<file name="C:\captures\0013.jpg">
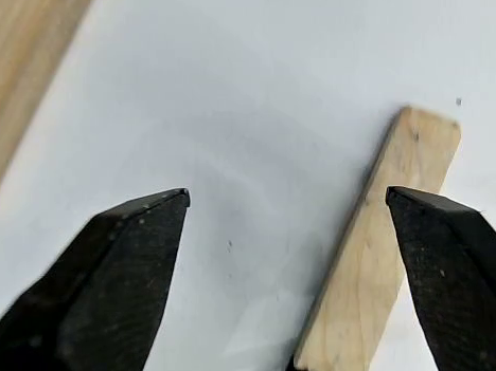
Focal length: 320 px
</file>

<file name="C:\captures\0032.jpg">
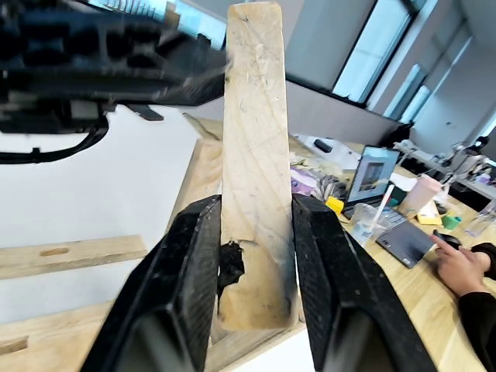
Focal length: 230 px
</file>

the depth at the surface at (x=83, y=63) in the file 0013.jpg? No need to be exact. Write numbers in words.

Six inches.

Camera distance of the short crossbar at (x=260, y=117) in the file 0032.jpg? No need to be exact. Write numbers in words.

Four inches.

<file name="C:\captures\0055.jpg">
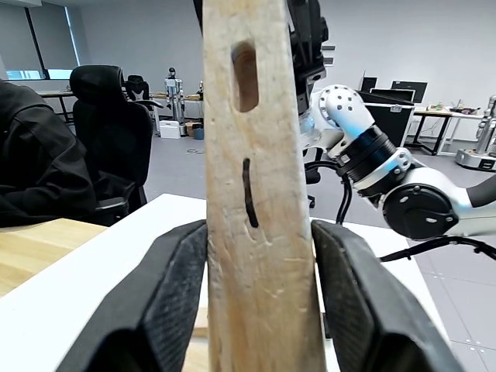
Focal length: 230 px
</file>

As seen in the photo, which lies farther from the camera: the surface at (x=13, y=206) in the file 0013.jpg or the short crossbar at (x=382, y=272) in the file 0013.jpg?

The surface at (x=13, y=206) in the file 0013.jpg.

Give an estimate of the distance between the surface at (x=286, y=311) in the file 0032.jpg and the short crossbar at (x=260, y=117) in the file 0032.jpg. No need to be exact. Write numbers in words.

Three inches.

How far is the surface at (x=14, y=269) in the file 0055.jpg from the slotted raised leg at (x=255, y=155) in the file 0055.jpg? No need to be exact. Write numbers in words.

Twenty-five inches.

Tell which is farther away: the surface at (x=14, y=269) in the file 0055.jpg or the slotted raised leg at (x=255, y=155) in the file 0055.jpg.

The surface at (x=14, y=269) in the file 0055.jpg.

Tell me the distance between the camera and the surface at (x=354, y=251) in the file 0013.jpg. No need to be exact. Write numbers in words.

Five inches.

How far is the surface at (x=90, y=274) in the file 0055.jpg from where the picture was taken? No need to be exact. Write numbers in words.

Eighteen inches.

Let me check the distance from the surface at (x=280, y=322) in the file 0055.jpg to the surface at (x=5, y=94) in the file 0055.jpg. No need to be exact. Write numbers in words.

Thirty-nine inches.

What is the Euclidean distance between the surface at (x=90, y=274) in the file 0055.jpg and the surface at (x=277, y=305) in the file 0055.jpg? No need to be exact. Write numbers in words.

Nineteen inches.

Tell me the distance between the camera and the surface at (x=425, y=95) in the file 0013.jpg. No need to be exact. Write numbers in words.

Five inches.

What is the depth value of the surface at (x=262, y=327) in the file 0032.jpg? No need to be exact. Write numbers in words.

Three inches.

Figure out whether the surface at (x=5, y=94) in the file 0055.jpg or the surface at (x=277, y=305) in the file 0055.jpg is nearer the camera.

The surface at (x=277, y=305) in the file 0055.jpg.

